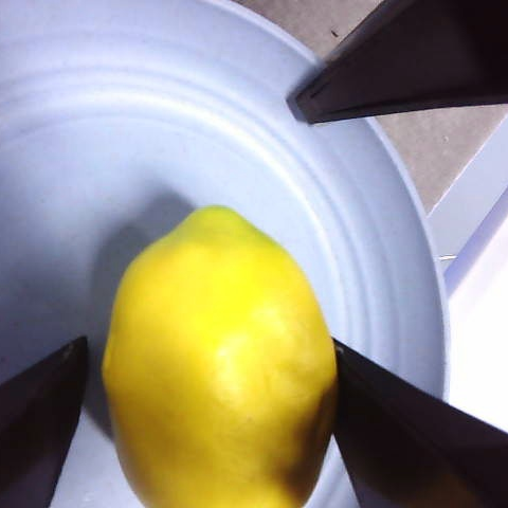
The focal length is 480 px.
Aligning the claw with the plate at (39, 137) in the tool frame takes 2 in to the left and 2 in up.
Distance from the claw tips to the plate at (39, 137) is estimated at 3 in.
